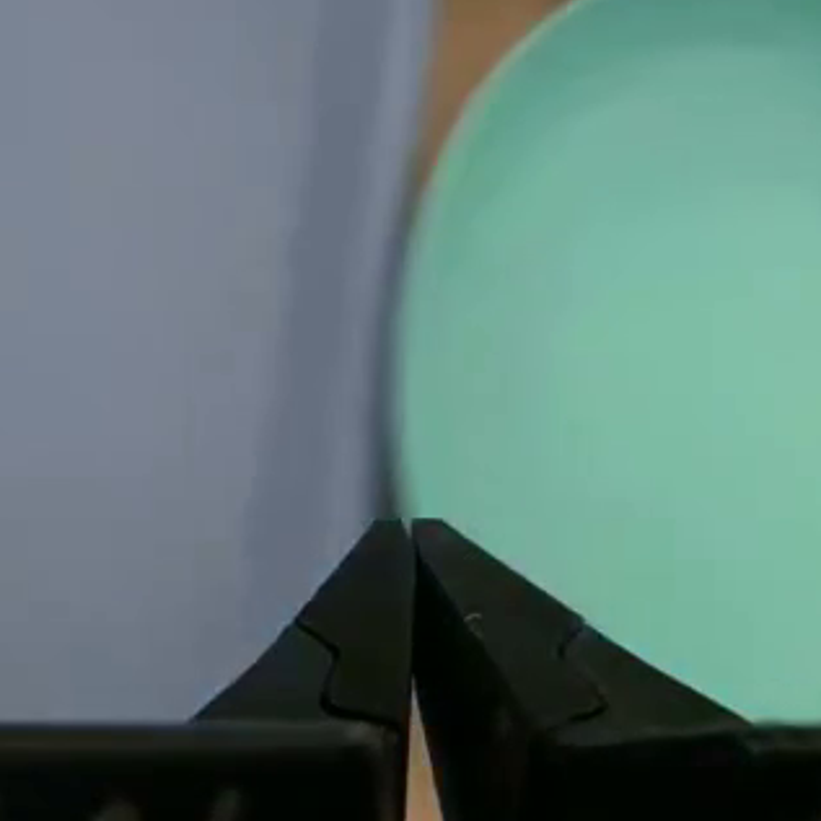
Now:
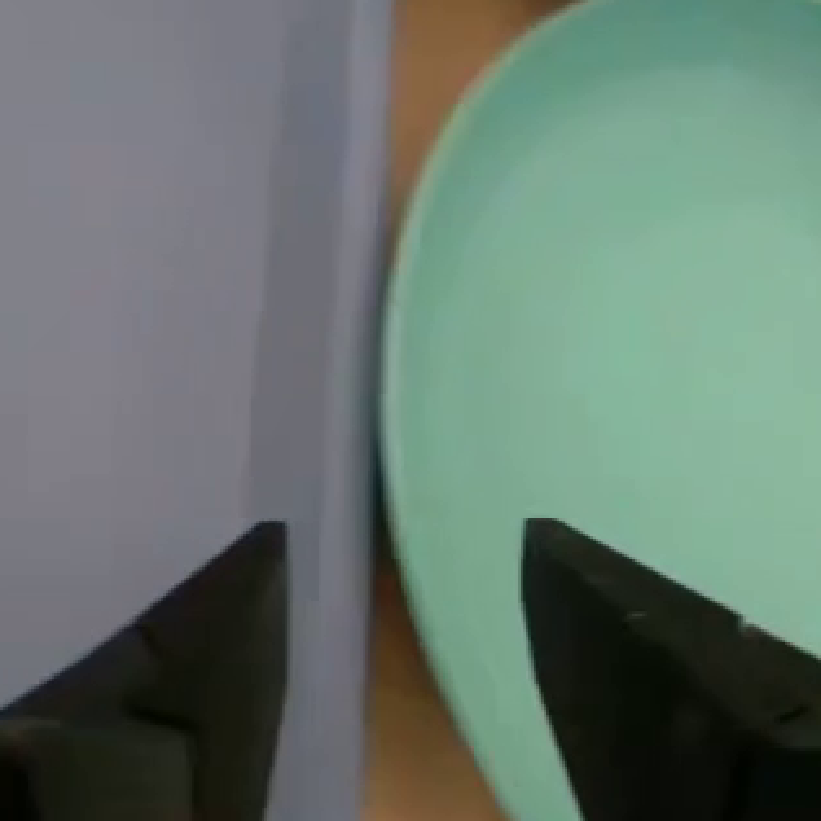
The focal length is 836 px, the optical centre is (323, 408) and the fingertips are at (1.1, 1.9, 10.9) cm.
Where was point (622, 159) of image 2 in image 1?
[640, 154]
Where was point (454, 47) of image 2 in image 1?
[494, 12]
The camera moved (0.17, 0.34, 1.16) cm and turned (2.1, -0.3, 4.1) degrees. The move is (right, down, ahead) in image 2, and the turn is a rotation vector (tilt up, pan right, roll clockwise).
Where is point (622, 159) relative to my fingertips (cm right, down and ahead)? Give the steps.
In image 1: (640, 154)
Lens distortion: small
Corrected for the turn = (640, 154) rotated by (-2.1, 0.3, -4.1) degrees = (624, 165)
Parallax in y = 165 − 159 = 6 px, too small to triangulate
Depth ≈ 22.0 cm
Right of the camera = (x − centre x) × depth / focal length = (622 − 323) × 22.0 / 836 = 7.9 cm
Down from the camera = (y − centre y) × depth / focal length = (159 − 408) × 22.0 / 836 = -6.6 cm
From the fingertips = (right, down, depth) − fingertips = (7.9, -6.6, 22.0) − (1.1, 1.9, 10.9) = (6.8, -8.5, 11.1) cm
Between the fingers? no
